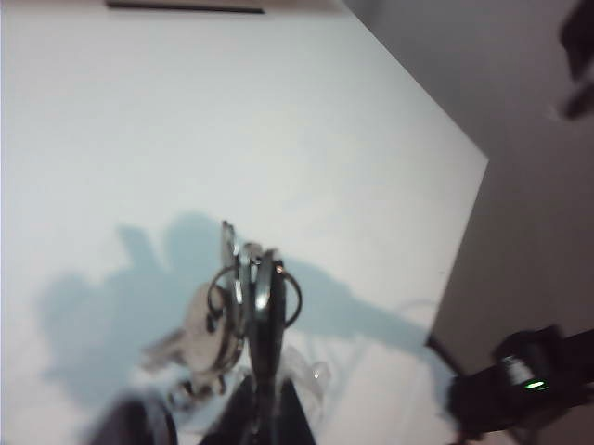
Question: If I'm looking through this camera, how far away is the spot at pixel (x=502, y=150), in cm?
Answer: 124.4 centimetres

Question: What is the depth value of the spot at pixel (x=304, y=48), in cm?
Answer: 82.7 centimetres

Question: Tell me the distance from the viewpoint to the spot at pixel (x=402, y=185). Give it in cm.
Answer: 74.8 centimetres

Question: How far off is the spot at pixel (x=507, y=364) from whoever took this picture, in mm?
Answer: 426 millimetres

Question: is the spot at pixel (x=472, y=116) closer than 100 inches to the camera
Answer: yes

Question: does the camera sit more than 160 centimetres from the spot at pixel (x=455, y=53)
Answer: no

